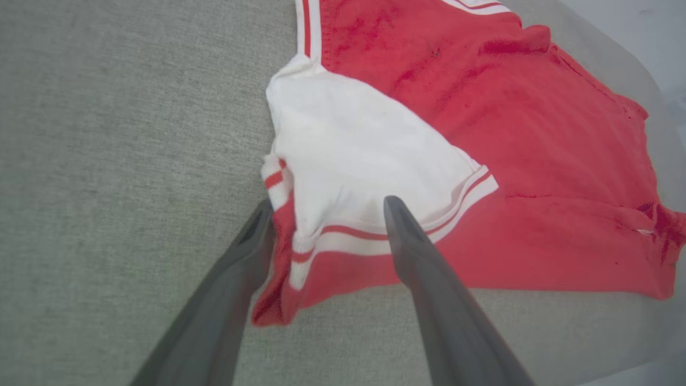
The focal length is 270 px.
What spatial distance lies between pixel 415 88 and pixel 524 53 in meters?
0.154

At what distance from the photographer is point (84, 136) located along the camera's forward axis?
4.63 inches

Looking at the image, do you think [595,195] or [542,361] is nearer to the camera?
[542,361]

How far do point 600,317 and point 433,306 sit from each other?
0.285 m

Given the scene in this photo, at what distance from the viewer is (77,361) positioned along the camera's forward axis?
0.346 ft

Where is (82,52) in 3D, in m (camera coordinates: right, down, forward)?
(-0.127, -0.069, 0.123)

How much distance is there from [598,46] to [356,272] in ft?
1.526

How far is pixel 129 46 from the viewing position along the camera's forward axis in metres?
0.131

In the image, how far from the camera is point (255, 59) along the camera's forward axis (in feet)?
0.500

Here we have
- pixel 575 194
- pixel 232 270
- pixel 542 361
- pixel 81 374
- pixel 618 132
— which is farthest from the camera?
pixel 618 132

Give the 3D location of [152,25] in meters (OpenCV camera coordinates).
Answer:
(-0.102, -0.090, 0.137)

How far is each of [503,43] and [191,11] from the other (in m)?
0.242

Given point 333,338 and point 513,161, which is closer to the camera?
point 333,338

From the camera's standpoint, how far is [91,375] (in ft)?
0.349

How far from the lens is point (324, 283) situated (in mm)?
134

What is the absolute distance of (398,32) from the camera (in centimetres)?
18.9

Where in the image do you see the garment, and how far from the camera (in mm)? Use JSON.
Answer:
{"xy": [515, 134], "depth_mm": 220}

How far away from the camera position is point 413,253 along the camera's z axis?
7.9 centimetres
